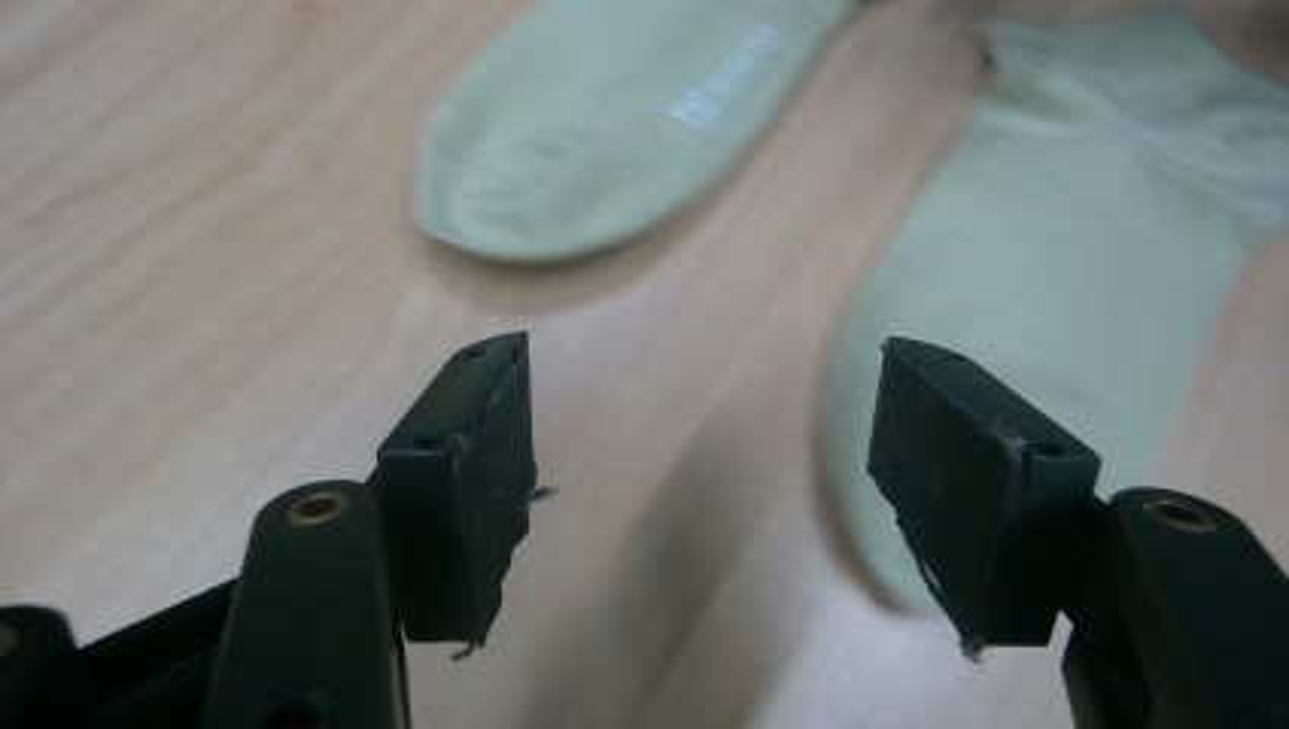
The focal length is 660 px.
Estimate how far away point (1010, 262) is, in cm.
17.0
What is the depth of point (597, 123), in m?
0.178
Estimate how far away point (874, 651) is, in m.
0.136
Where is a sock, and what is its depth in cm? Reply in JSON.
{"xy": [1102, 201], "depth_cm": 17.8}
